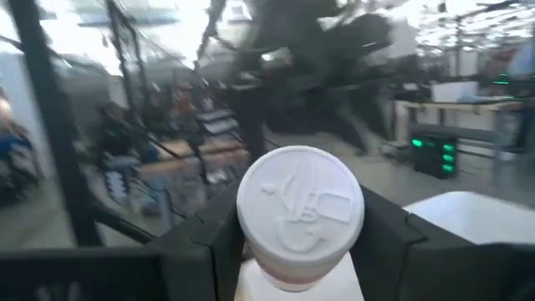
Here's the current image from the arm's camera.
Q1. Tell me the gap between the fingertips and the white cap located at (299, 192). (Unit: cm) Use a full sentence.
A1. From the end effector fingertips to the white cap located at (299, 192) it is 2.3 cm.

